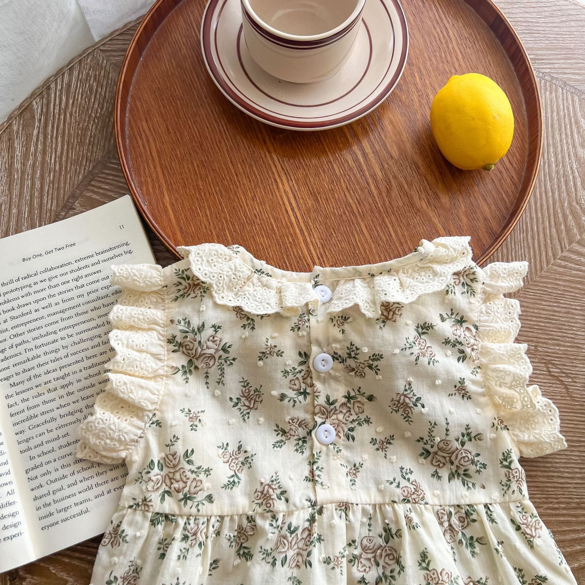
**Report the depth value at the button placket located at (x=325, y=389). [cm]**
51.0 centimeters

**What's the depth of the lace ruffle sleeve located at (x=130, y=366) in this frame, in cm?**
49.5 centimeters

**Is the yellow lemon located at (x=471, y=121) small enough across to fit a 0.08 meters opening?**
Yep

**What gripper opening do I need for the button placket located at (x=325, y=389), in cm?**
1.5 centimeters

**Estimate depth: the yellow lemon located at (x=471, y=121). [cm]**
51.6 centimeters

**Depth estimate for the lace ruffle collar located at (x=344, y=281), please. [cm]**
51.9 centimeters

